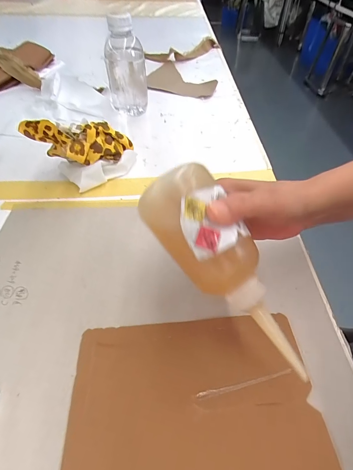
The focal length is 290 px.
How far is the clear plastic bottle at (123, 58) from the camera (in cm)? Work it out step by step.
Endpoints: (120, 14), (130, 115)
Physical span ≈ 18.4 cm
Span in the image = √((130 - 120)² + (115 - 14)²) = 101 px
Depth = focal length · physical span / span in the image = 290 · 18.4 / 101 = 52.8 cm
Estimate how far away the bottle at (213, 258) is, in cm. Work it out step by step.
Endpoints: (157, 177), (308, 380)
Physical span ≈ 19.3 cm
Span in the image = √((308 - 157)² + (380 - 177)²) = 253 px
Depth = focal length · physical span / span in the image = 290 · 19.3 / 253 = 22.1 cm
